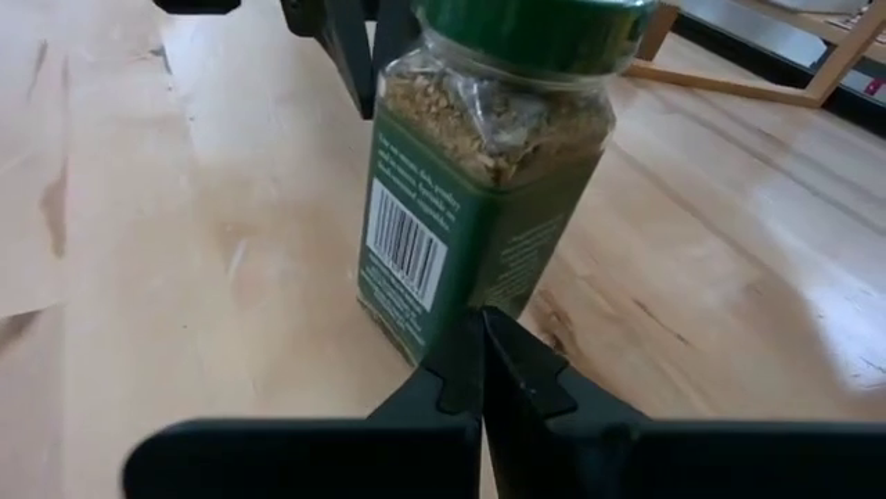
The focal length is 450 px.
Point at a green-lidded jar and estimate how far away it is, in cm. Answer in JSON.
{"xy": [496, 118], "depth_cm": 8.7}
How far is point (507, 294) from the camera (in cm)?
12.0
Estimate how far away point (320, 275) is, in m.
0.159
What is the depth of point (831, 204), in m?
0.281
